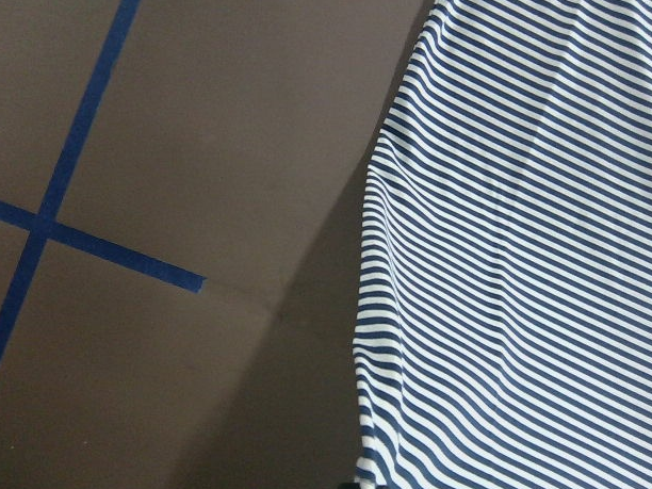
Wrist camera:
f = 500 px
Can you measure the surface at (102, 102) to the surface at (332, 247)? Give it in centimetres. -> 14.9
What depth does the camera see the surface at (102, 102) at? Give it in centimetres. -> 27.3
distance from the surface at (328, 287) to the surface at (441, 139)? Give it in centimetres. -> 10.3
